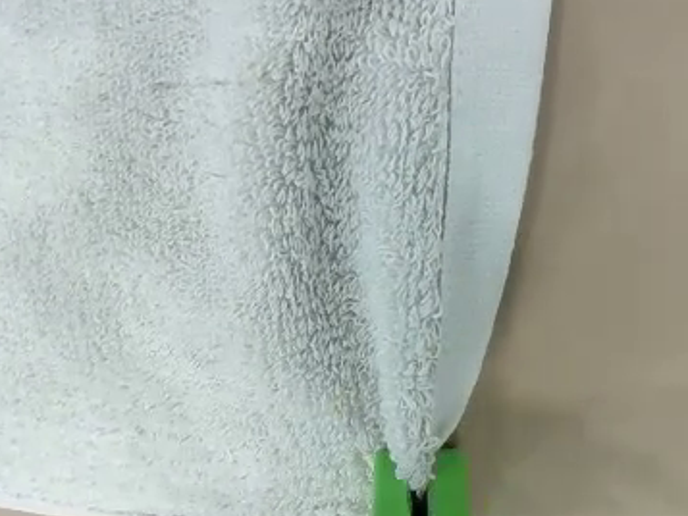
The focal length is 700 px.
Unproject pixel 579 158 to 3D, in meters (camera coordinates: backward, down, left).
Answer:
(-0.128, -0.020, -0.045)

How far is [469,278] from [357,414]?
0.04 meters

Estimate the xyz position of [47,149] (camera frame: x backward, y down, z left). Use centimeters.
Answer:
(-14.8, -2.5, 6.7)

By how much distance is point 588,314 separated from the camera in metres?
0.14

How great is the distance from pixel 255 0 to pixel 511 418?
0.10m

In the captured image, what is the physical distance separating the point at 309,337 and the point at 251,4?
2.75 inches

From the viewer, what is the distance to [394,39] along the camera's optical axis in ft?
0.42

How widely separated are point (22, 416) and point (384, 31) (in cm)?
13.4

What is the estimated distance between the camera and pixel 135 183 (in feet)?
0.48

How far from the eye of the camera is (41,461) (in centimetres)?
17.6

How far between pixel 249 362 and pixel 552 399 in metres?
0.07

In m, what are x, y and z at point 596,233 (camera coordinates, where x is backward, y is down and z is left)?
(-0.132, -0.005, -0.050)

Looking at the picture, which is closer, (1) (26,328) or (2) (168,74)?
(2) (168,74)

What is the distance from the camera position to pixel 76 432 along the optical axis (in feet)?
0.56

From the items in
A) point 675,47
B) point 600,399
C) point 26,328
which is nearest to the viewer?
point 675,47

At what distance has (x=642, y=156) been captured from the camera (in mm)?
126

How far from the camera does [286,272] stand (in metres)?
0.15

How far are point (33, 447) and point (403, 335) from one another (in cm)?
11.0

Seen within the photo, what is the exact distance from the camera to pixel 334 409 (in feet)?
0.50

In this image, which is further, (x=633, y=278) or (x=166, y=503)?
(x=166, y=503)

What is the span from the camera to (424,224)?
13.3 cm

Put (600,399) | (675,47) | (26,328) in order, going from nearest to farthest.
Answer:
1. (675,47)
2. (600,399)
3. (26,328)

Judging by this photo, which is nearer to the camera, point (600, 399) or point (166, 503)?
point (600, 399)
